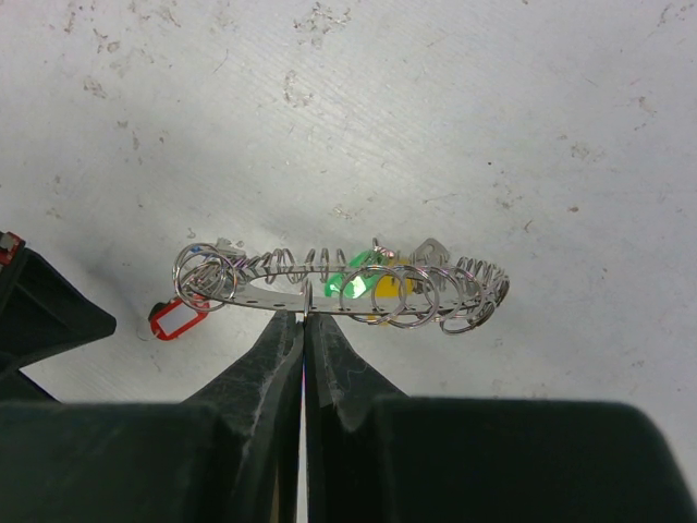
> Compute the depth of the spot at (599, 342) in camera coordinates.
0.314 m
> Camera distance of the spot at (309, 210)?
0.325 m
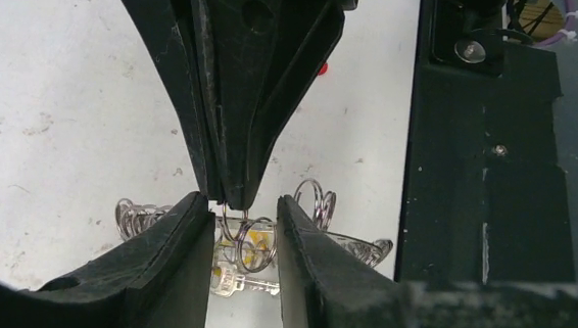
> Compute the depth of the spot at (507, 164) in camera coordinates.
0.390 m
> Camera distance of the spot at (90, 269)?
0.080 m
